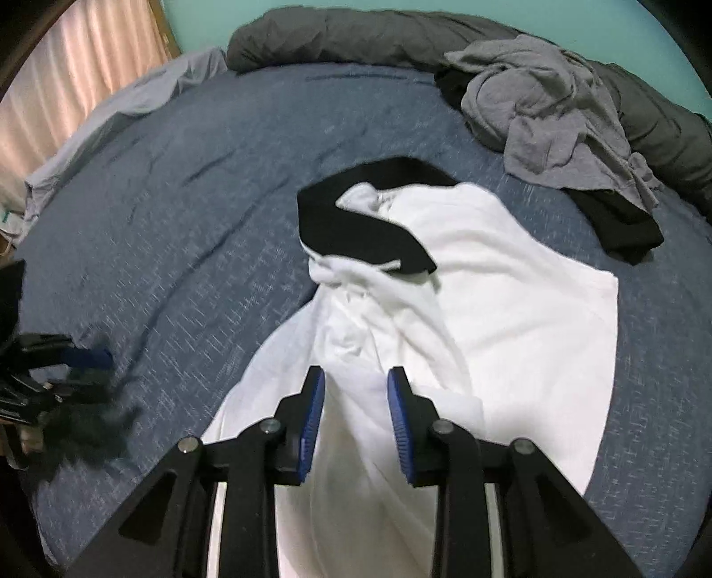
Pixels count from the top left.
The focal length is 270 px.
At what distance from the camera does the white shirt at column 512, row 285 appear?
17.1 cm

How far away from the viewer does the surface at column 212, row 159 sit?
32.0 cm

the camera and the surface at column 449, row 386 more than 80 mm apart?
Yes

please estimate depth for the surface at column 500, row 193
24.1 cm

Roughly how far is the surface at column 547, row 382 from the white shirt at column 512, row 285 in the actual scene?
7.2 cm

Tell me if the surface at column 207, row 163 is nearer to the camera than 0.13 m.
No

